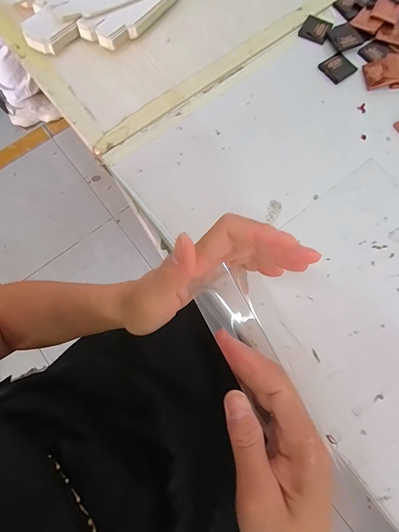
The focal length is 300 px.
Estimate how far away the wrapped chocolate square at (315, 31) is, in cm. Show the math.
Edges: (300, 27), (326, 38)
Real size ≈ 3.5 cm
Size in pixels = √((326 − 300)² + (38 − 27)²) = 28 px
Depth = focal length × real size / size in pixels = 300 × 3.5 / 28 = 37.5 cm
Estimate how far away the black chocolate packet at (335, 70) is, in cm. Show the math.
Edges: (327, 58), (347, 77)
Real size ≈ 3.3 cm
Size in pixels = √((347 − 327)² + (77 − 58)²) = 28 px
Depth = focal length × real size / size in pixels = 300 × 3.3 / 28 = 35.4 cm
